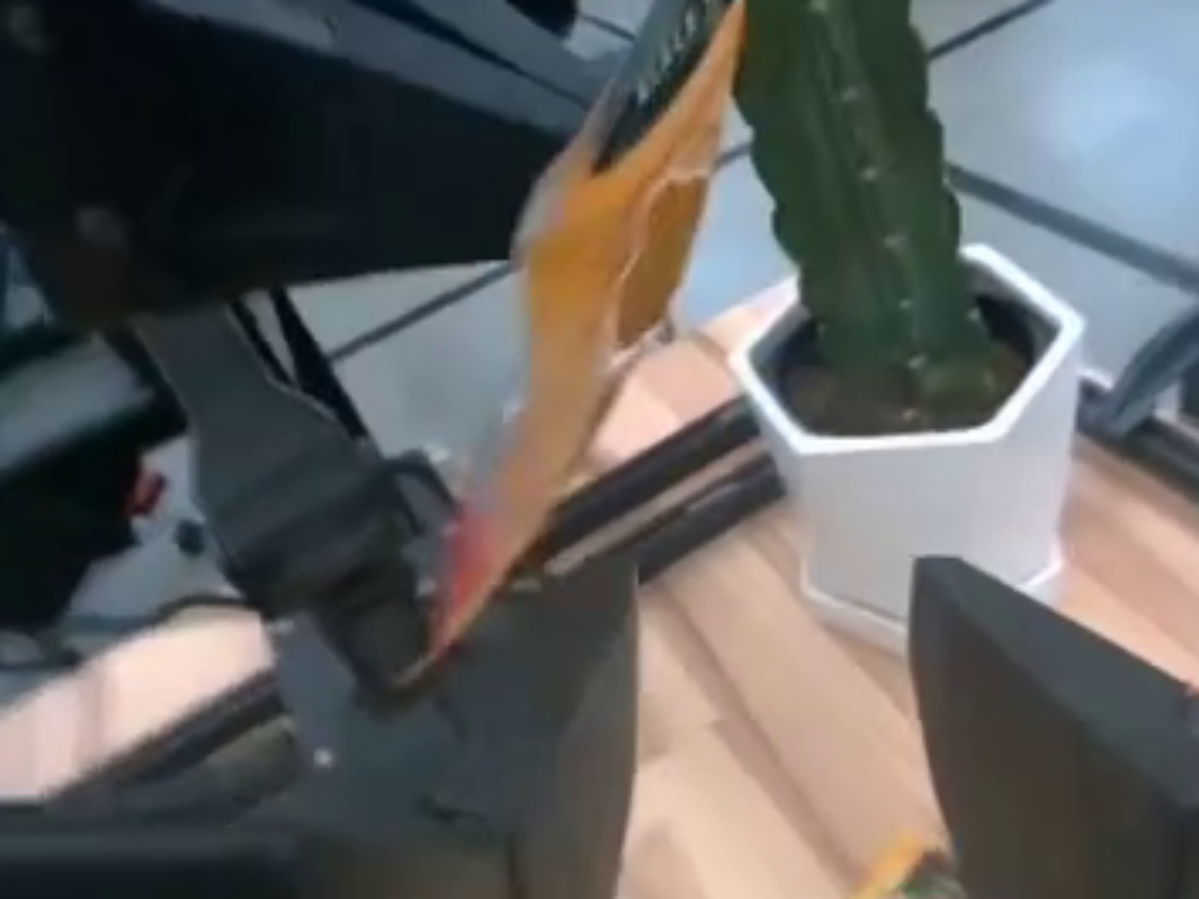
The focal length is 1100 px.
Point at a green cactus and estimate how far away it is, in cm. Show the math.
Location: (832, 69)
Opposite edges: (756, 132), (926, 87)
Size in the image = √((926 − 756)² + (132 − 87)²) = 176 px
Physical size ≈ 6.0 cm
Depth = focal length × physical size / size in the image = 1100 × 6.0 / 176 = 37.5 cm
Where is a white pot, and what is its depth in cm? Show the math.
Location: (944, 491)
Opposite edges: (791, 490), (1075, 400)
Size in the image = √((1075 − 791)² + (490 − 400)²) = 298 px
Physical size ≈ 12.0 cm
Depth = focal length × physical size / size in the image = 1100 × 12.0 / 298 = 44.3 cm
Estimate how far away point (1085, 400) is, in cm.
58.3
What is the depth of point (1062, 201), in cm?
229.4
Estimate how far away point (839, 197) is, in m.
0.39
